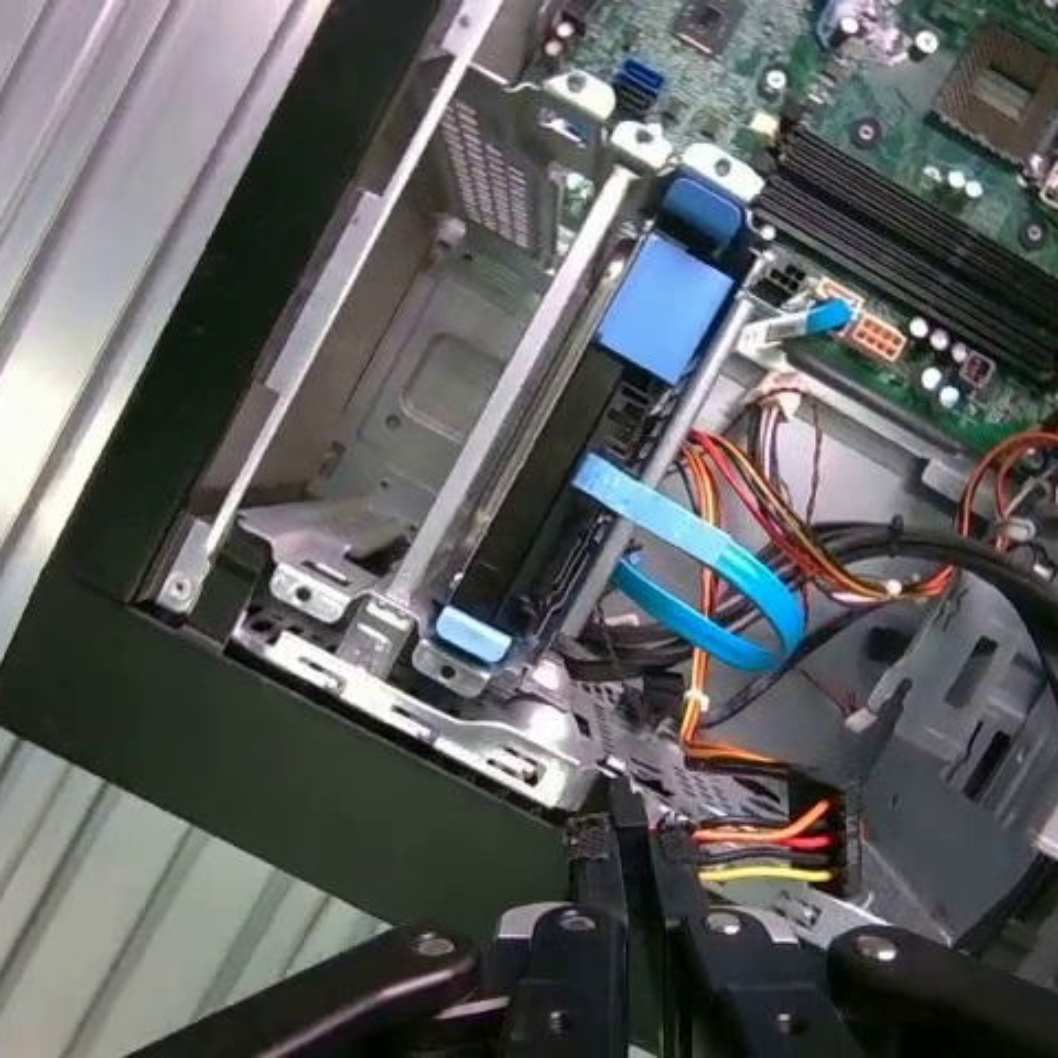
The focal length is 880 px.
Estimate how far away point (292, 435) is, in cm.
27.6
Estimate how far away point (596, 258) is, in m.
0.195
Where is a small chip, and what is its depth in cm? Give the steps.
Position in the image: (1006, 89)
Edges: (958, 65), (1053, 124)
Apparent size = sqrt((1053 - 958)**2 + (124 - 65)**2) = 112 px
Real size ~ 4.3 cm
Depth = focal length * real size / apparent size = 880 * 4.3 / 112 = 33.8 cm
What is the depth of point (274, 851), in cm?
18.1
